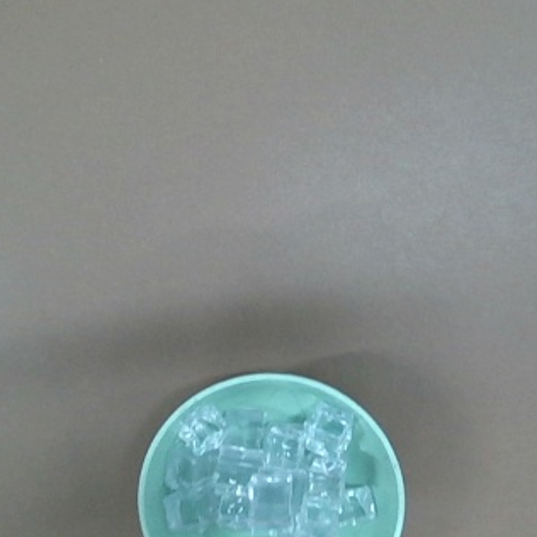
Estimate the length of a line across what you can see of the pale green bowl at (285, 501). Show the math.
Actual size ≈ 13.3 cm
Endpoints: (138, 501), (403, 501)
Size in the image = 403 - 138 = 265 px
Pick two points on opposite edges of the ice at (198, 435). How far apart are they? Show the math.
Actual size ≈ 2.4 cm
Endpoints: (187, 447), (219, 414)
Size in the image = sqrt((219 - 187)^2 + (447 - 414)^2) = 46 px
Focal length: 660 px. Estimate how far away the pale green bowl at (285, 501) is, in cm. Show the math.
Distance from the camera = focal length * actual size / size in the image = 660 * 13.3 / 265 = 33.1 cm
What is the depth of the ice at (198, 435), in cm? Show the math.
Distance from the camera = focal length * actual size / size in the image = 660 * 2.4 / 46 = 34.4 cm
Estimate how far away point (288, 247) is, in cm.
36.7
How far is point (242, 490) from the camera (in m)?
0.358
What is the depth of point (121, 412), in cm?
37.9
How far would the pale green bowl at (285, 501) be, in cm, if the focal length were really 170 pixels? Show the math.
Distance from the camera = focal length * actual size / size in the image = 170 * 13.3 / 265 = 8.5 cm
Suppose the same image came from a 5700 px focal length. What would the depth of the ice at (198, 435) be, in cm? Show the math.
Distance from the camera = focal length * actual size / size in the image = 5700 * 2.4 / 46 = 297.4 cm
